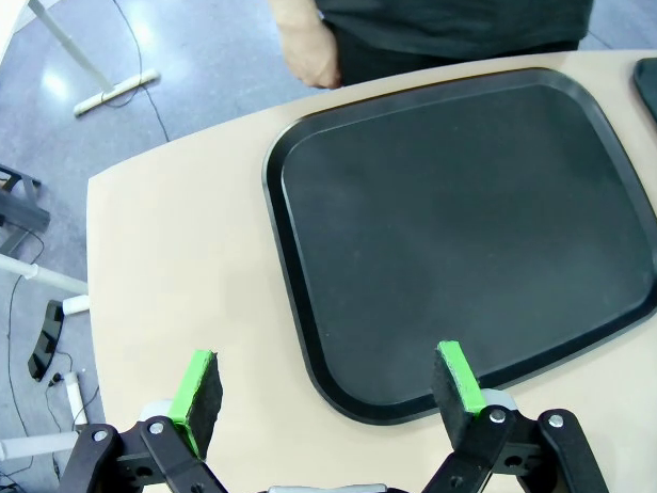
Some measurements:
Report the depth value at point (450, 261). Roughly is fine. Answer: The depth is 29 centimetres.
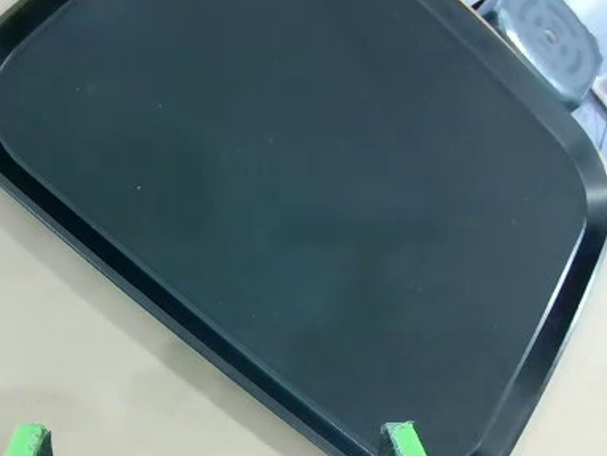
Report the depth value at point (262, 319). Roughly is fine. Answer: The depth is 27 centimetres.
